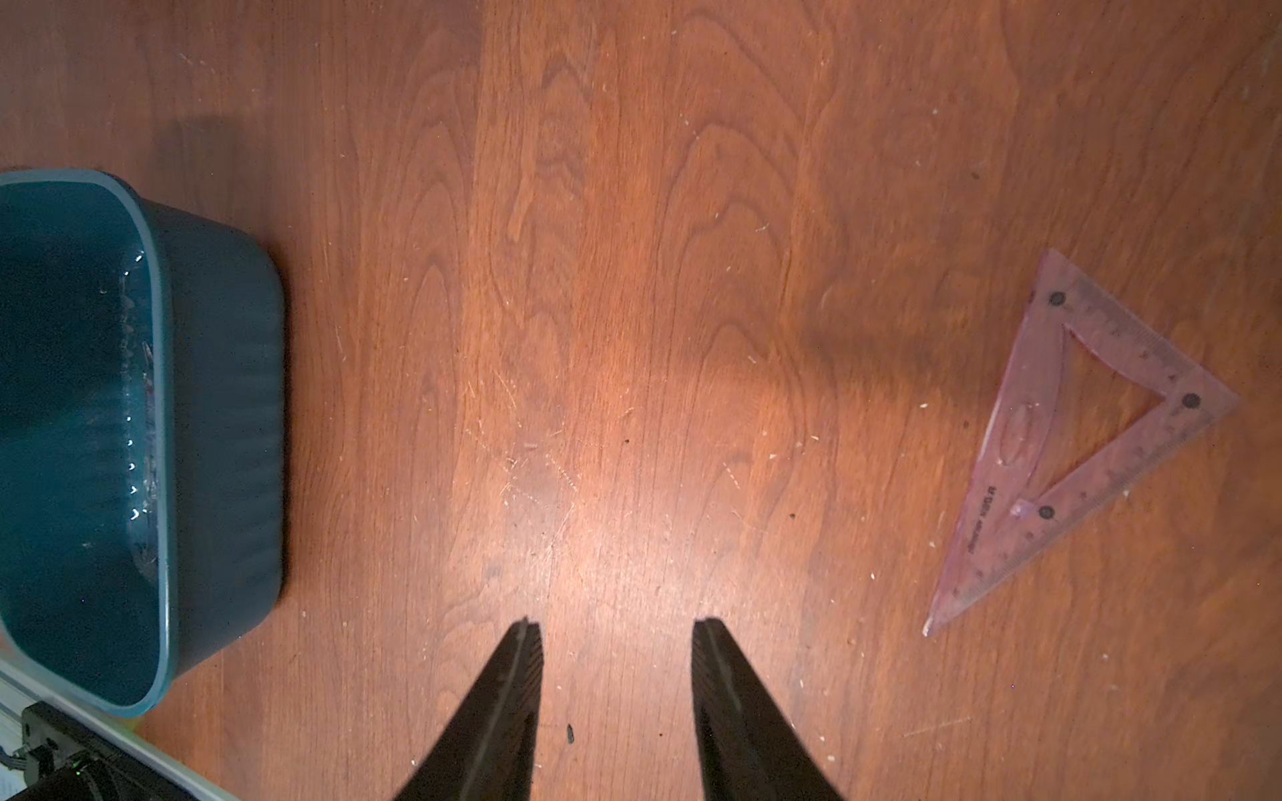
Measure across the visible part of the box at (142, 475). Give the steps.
Physical size ≈ 21.7 cm
Edges: (142, 199), (142, 712)
Apparent size = 712 − 199 = 513 px
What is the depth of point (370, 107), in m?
0.227
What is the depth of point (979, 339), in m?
0.156
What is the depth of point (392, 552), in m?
0.243
